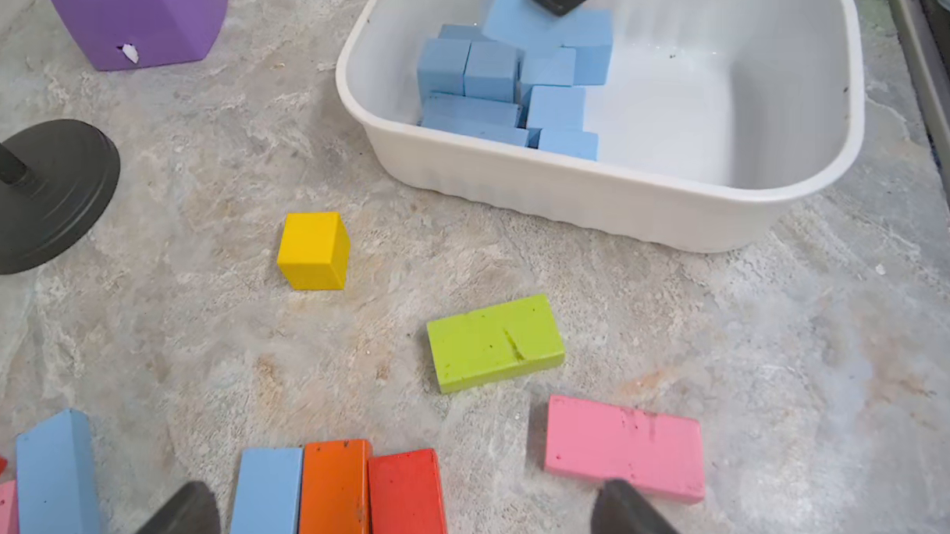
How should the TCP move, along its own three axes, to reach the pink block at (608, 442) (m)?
0.081 m right / 0.090 m down / 0.085 m forward

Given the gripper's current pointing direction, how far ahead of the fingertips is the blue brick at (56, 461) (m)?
0.105 m

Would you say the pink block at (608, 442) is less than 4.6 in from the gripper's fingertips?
No

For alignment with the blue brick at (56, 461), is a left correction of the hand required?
Yes

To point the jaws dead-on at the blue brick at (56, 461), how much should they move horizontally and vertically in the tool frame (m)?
0.164 m left / 0.125 m down

